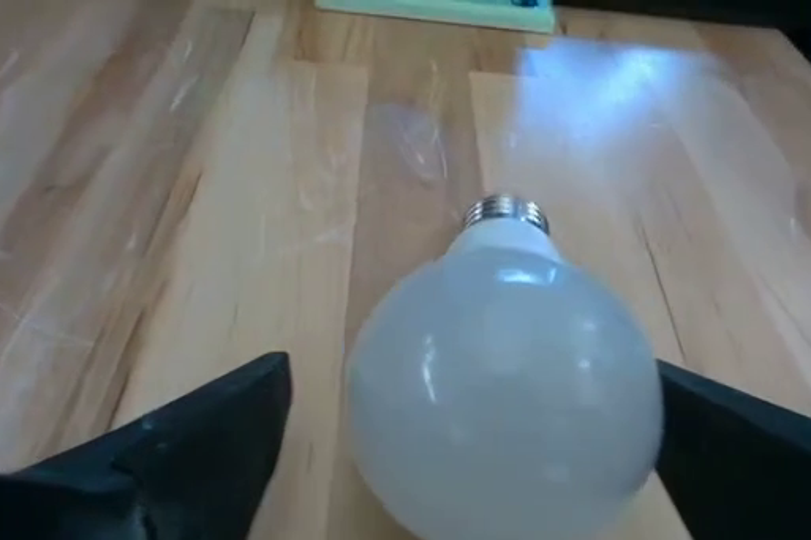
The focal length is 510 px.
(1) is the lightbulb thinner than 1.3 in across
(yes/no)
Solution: no
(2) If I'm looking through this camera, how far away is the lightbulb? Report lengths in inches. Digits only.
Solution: 2.9
